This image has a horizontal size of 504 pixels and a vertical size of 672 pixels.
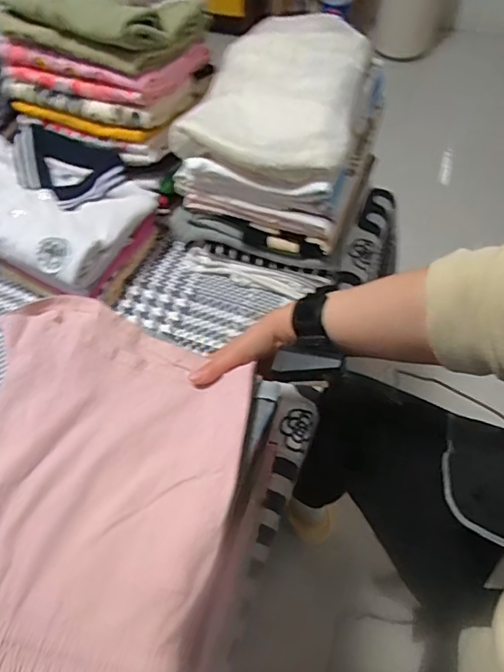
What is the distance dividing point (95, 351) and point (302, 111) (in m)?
0.352

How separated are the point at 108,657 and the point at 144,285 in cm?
46.8

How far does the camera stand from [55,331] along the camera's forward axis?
482mm

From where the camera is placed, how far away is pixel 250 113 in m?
0.585

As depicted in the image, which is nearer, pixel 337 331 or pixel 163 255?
pixel 337 331

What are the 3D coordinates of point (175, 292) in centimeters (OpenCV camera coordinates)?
(-10.7, -5.6, 67.1)

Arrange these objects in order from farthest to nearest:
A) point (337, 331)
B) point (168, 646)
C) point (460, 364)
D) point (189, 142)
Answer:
point (189, 142)
point (337, 331)
point (460, 364)
point (168, 646)

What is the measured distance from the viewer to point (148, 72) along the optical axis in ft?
1.977

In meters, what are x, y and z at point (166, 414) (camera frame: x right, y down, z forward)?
(-0.083, 0.078, 0.460)

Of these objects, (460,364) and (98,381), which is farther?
(98,381)

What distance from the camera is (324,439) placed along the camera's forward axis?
1.968 ft

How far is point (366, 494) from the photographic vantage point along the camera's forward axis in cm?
57.9

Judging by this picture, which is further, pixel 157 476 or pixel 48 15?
pixel 48 15

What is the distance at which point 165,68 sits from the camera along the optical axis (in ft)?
2.100

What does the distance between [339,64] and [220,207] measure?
0.683 feet

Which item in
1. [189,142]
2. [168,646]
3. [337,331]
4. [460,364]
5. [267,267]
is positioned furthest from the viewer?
[267,267]

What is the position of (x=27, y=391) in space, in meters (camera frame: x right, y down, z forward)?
(-0.204, 0.052, 0.429)

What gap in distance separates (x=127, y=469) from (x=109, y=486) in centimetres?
2.3

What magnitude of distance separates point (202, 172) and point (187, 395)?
0.278 m

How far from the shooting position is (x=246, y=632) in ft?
1.559

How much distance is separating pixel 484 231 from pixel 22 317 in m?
1.241

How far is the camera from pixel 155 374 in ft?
1.607

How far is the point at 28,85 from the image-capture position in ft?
2.180
